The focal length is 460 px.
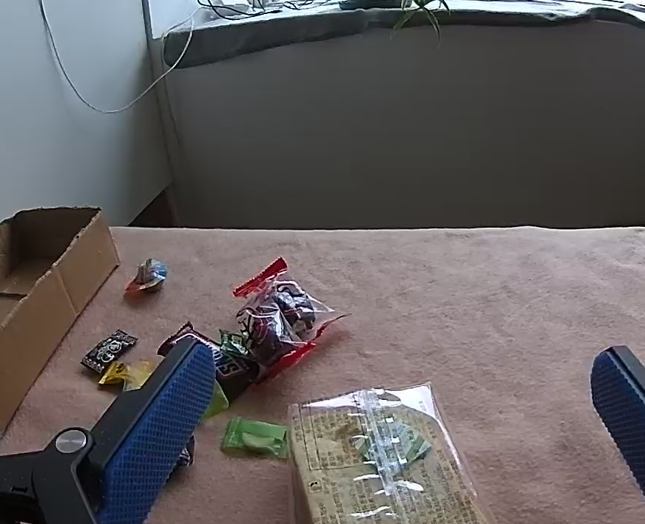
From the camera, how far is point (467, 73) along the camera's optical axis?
739 mm

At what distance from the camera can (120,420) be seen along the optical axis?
0.271 feet

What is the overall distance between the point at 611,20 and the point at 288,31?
606 mm

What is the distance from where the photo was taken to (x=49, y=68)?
57.6cm

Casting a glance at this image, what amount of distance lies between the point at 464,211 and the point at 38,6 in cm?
87.4

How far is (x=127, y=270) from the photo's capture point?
1.501ft

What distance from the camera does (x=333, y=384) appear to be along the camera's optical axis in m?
0.310

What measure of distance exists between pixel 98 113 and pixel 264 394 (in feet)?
2.112

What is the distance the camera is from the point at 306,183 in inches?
36.29

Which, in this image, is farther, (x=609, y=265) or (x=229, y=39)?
(x=229, y=39)

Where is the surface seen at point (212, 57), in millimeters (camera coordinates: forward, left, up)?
(815, 228, 392)

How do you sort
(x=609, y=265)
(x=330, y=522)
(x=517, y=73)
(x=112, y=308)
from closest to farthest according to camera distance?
(x=330, y=522) → (x=609, y=265) → (x=112, y=308) → (x=517, y=73)

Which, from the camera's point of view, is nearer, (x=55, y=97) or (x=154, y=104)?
(x=55, y=97)

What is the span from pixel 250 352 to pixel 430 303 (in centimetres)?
15.0

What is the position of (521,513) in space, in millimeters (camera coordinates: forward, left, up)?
(205, -101, -142)

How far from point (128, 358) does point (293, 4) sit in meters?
1.115

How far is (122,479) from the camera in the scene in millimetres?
73

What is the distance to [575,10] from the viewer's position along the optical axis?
0.650 metres

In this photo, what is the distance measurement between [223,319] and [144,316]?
0.258ft

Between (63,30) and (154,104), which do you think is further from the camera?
(154,104)

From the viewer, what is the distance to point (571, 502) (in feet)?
0.662

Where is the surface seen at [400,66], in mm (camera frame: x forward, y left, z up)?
(755, -133, 351)

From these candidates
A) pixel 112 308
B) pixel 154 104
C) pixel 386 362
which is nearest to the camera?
pixel 386 362
